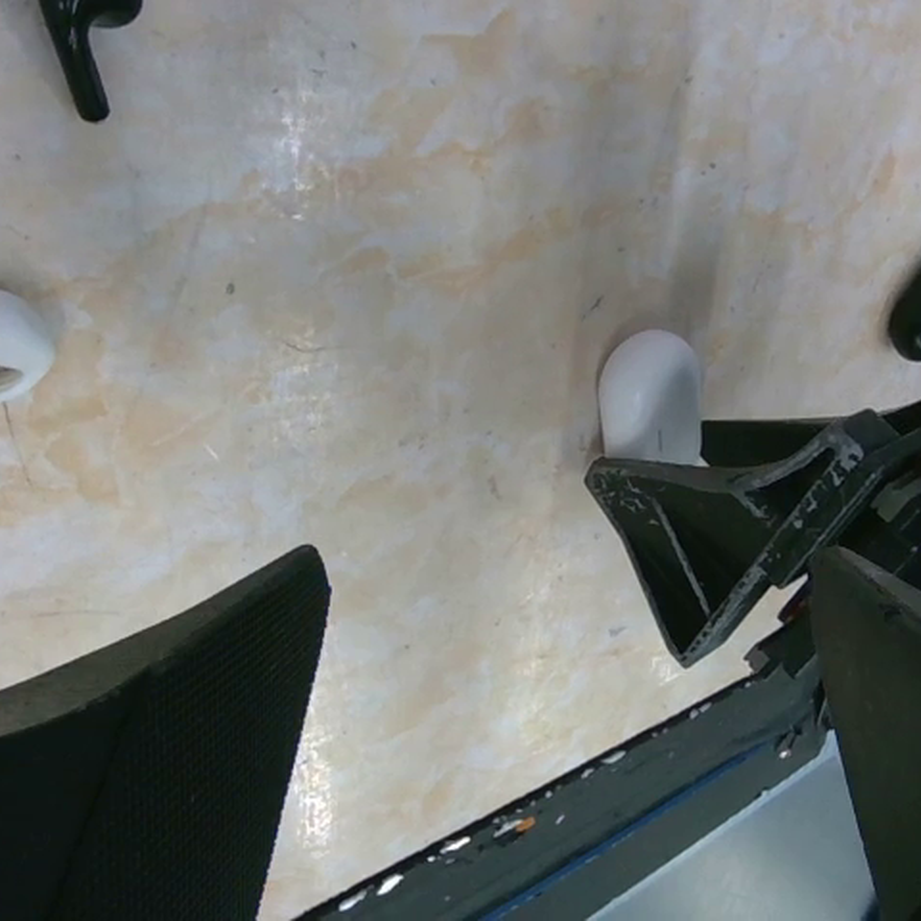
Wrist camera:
Query: Horizontal alignment with the white earbud at column 2, row 327 requires moving which way, left or right?
Result: Going by the photo, left.
Query: What is the depth gap between the gripper fingertips and the small black hook at column 83, row 77, along the approach direction only, in millimeters?
Result: The small black hook at column 83, row 77 is 77 mm ahead.
Query: How far does the camera sit from the white earbud at column 2, row 327, in millimeters?
Result: Depth: 164 mm.
